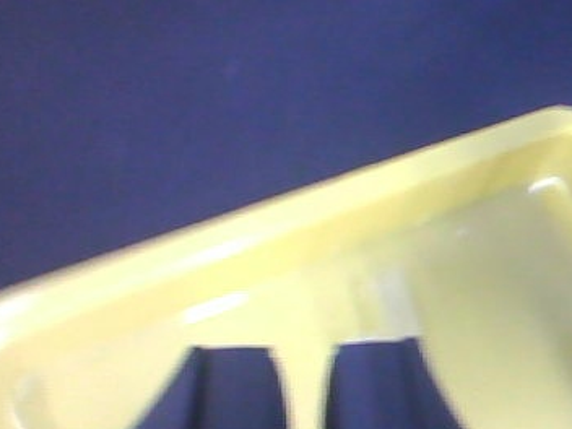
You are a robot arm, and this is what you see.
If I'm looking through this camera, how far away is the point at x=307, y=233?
Approx. 14 in
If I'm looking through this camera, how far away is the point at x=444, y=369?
Approx. 14 in
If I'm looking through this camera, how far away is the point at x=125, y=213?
Approx. 14 in
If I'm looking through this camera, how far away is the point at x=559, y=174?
Approx. 16 in
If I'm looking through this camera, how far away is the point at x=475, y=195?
Approx. 16 in
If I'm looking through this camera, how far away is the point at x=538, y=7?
Approx. 19 in
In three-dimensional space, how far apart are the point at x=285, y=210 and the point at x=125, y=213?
Approx. 3 in
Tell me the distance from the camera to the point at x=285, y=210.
Approx. 13 in
